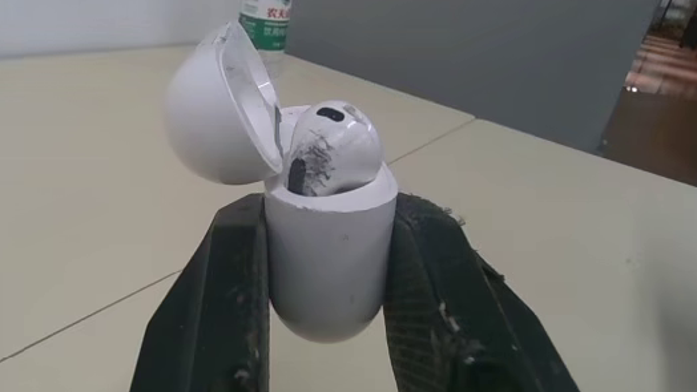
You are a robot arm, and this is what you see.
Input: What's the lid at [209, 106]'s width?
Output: Probably around 0.7 in.
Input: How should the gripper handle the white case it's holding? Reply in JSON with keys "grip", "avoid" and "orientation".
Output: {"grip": "light, steady squeeze on the lower body", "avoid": "pressing on or twisting the open lid", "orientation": "keep upright so the contents don't fall out"}
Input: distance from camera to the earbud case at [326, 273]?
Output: 3.0 in.
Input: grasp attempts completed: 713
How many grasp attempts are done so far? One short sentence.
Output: 713 grasp attempts have been completed.
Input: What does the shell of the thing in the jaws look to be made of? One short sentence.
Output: It looks like smooth, hard white plastic.
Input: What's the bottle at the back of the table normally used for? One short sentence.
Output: It's normally used to hold drinking water.
